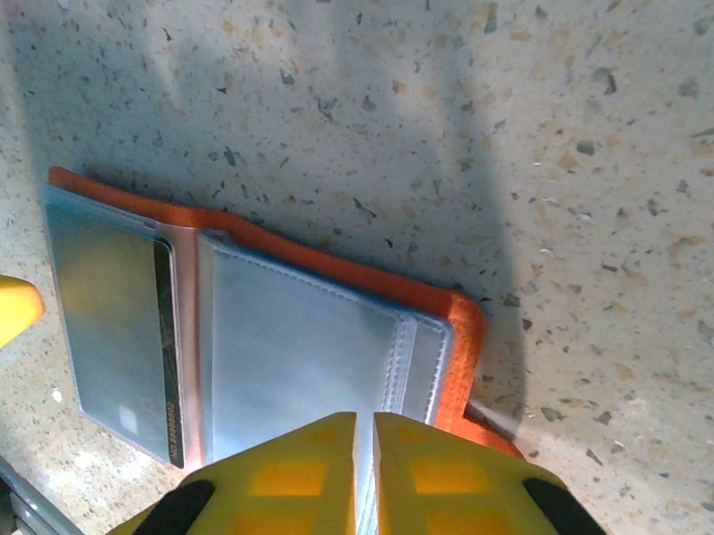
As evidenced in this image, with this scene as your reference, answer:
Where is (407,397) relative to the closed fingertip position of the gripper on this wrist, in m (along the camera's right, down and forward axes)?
(0.010, -0.007, 0.004)

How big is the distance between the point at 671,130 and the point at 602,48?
17 millimetres

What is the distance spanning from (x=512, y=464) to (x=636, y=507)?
1.79 inches

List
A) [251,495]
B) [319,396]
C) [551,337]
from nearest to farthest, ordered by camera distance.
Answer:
[251,495], [551,337], [319,396]

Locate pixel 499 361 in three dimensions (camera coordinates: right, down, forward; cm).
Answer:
(3.1, 1.9, 9.5)

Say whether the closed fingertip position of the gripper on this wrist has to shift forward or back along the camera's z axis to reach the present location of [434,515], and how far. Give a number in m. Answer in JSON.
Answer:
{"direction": "back", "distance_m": 0.035}

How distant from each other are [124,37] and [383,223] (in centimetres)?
9.0

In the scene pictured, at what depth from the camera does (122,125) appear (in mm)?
129

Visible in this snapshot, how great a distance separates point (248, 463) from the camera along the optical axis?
2.70 inches

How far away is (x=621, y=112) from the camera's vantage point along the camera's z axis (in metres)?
0.07

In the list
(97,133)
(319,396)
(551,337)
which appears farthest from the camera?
(97,133)

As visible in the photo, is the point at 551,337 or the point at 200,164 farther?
the point at 200,164

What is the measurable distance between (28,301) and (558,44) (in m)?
0.17

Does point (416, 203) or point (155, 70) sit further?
point (155, 70)

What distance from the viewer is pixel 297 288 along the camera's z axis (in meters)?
0.10

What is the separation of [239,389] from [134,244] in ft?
0.17

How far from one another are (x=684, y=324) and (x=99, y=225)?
14.5 cm

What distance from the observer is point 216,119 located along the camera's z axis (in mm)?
111

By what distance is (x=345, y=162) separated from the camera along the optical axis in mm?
97

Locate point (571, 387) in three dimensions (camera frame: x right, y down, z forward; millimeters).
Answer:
(44, 24, 89)

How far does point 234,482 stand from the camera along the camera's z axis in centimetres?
6.3

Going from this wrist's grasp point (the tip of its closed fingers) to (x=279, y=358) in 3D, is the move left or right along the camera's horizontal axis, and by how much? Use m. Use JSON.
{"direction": "left", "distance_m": 0.021}

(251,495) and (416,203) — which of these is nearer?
(251,495)

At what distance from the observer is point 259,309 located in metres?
0.11

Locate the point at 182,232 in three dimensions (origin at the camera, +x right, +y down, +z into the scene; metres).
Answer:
(-0.047, -0.011, 0.117)

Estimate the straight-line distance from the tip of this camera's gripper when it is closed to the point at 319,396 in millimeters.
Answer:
19

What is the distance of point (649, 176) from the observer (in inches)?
2.81
